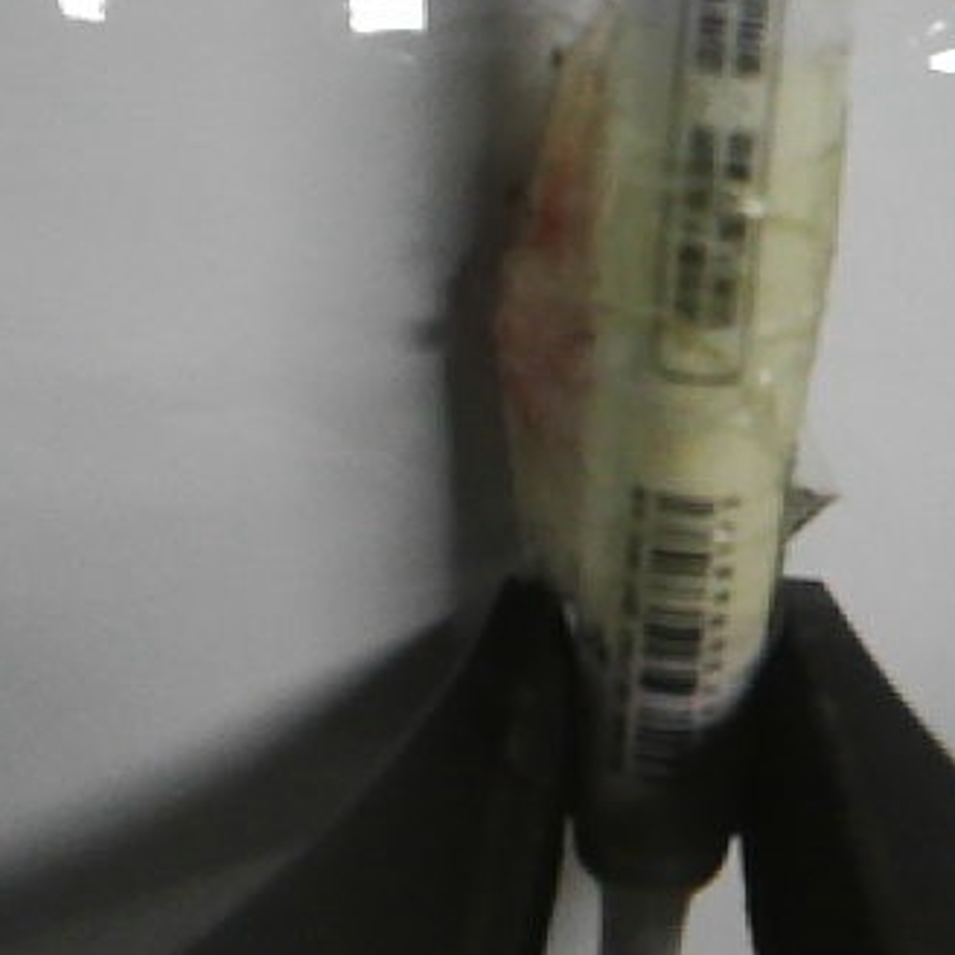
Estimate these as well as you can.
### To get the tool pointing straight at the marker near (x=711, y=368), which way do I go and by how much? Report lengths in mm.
3 mm to the right, 36 mm up.

